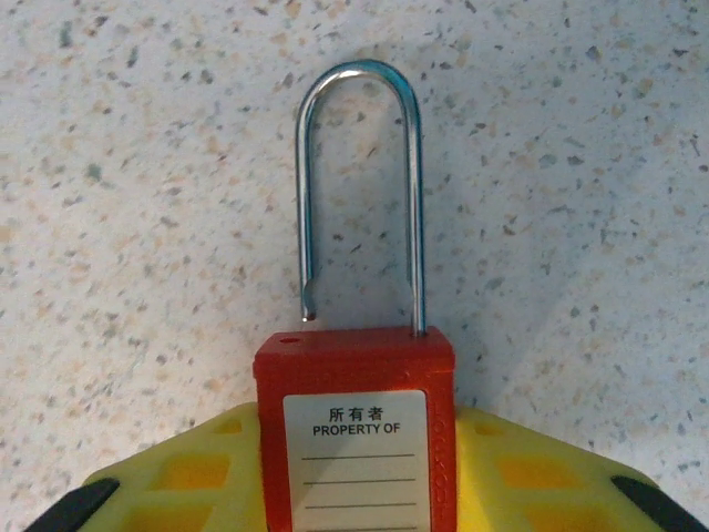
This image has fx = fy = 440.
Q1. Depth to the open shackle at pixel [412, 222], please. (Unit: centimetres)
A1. 10.2

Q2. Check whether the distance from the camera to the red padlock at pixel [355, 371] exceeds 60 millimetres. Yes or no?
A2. yes

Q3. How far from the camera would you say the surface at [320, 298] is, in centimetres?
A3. 10.4

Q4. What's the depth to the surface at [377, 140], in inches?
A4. 4.0

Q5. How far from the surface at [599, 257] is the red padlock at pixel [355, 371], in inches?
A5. 2.6

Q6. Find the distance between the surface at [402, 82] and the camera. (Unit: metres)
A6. 0.099

